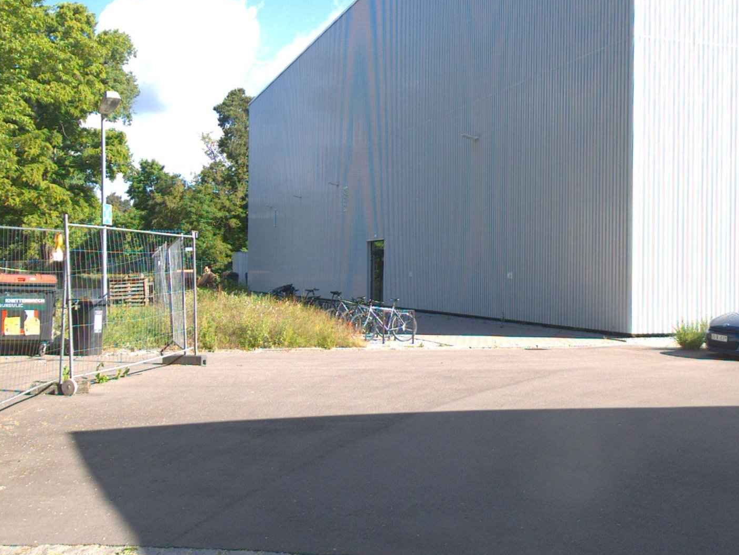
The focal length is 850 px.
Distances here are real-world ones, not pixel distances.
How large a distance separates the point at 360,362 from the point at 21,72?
8.47 meters

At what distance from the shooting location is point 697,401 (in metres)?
10.9

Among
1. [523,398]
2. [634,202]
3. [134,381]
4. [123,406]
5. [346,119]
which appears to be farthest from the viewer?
[346,119]

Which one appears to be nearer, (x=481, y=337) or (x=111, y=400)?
(x=111, y=400)

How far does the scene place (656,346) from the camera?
19449mm

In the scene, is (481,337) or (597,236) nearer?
(481,337)

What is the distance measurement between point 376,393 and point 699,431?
373 cm

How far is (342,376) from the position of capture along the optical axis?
40.4ft

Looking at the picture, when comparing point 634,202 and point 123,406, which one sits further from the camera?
point 634,202

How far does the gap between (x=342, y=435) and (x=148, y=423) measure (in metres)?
2.08

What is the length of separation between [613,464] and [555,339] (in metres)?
14.2

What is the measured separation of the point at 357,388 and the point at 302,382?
2.86 feet

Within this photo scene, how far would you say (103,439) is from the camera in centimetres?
785

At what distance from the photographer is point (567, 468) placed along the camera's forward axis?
688 centimetres

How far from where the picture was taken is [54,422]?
8.63 m

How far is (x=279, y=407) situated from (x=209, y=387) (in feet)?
5.91

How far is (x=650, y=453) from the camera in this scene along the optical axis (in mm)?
7501

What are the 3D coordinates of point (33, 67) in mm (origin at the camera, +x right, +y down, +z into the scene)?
(-6625, -3936, 16532)

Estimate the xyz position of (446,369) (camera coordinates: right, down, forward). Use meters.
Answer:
(1.21, 1.36, 13.26)

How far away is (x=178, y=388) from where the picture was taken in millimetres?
10777

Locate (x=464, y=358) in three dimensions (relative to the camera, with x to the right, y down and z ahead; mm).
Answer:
(1739, 1416, 15601)

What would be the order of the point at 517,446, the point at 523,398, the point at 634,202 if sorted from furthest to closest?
1. the point at 634,202
2. the point at 523,398
3. the point at 517,446

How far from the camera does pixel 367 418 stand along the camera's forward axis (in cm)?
879
